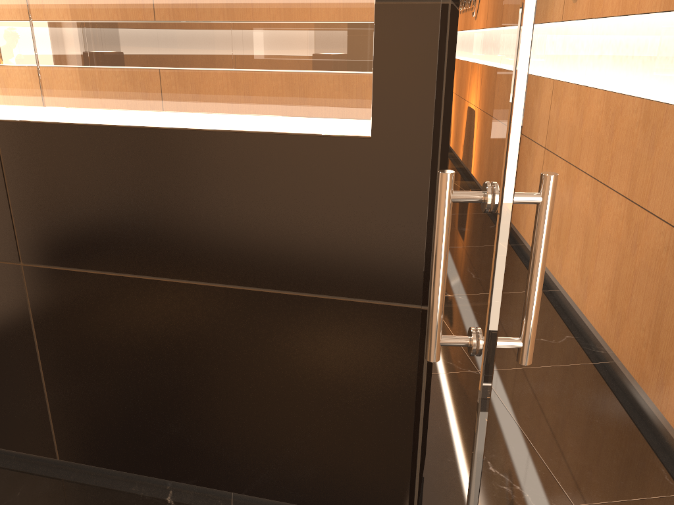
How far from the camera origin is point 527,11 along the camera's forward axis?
2.36ft

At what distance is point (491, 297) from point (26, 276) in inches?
74.2

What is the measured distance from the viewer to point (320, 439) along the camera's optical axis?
208cm

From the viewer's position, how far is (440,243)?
0.89 meters

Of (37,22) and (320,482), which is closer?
(37,22)

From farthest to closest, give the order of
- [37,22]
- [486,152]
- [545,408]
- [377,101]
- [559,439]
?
[545,408] > [559,439] > [37,22] > [377,101] > [486,152]

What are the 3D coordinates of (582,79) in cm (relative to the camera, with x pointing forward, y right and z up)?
(380, 160, 112)

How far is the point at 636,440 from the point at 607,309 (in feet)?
2.83

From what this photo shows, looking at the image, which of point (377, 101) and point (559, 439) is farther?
point (559, 439)

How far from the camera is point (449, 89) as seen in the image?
4.30ft

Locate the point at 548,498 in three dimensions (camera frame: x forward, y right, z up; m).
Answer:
(2.33, 0.84, -0.98)

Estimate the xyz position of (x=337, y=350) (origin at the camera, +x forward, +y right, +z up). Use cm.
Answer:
(194, 0, -33)

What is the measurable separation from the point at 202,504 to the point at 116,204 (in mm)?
1211

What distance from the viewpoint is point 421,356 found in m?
1.76

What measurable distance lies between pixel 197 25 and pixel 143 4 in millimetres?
178

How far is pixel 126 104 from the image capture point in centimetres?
183

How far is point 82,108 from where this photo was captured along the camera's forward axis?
1.87 m

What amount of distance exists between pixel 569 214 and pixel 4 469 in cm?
354

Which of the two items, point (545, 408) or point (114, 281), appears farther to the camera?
point (545, 408)

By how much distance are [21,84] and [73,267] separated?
63 centimetres

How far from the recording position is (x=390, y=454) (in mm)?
2034

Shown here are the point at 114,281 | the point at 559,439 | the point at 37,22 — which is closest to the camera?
the point at 37,22

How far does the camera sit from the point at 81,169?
6.38 feet
